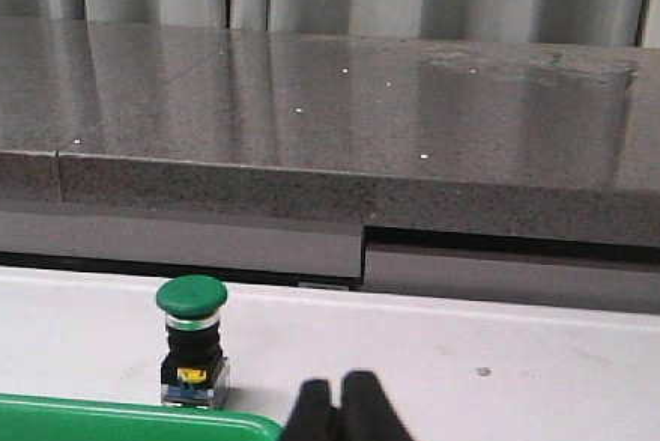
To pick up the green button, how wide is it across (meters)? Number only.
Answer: 0.036
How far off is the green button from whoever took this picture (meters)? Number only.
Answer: 0.394
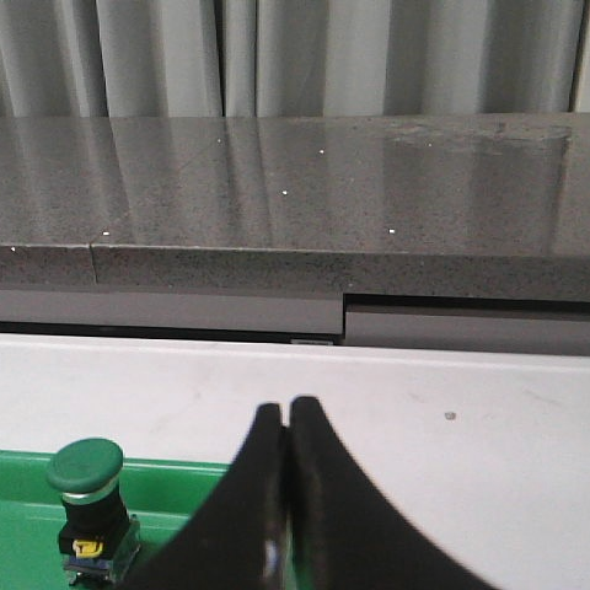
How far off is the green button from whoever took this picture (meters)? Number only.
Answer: 0.309
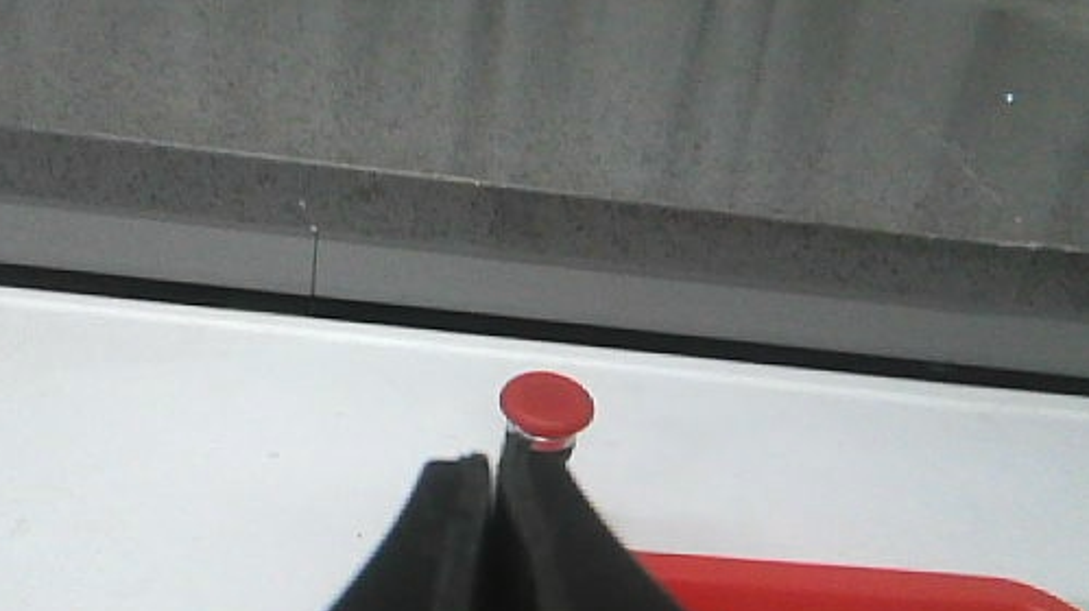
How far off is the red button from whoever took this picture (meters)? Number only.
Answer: 0.428
